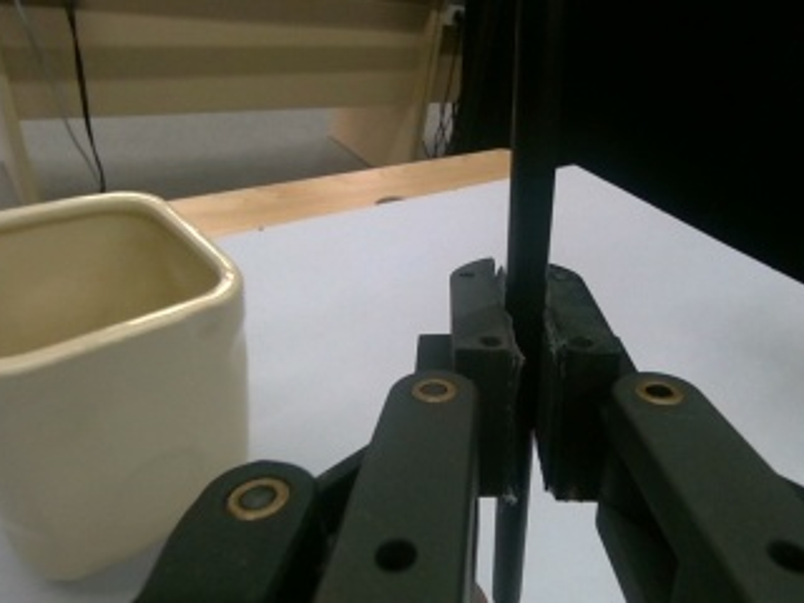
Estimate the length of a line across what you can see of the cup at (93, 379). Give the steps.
True size ≈ 12.9 cm
Edge pixels: (62, 202), (124, 556)
Size in pixels = √((124 − 62)² + (556 − 202)²) = 359 px
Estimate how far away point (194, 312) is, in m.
0.16
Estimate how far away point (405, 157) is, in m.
2.03
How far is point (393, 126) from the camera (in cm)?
204.6
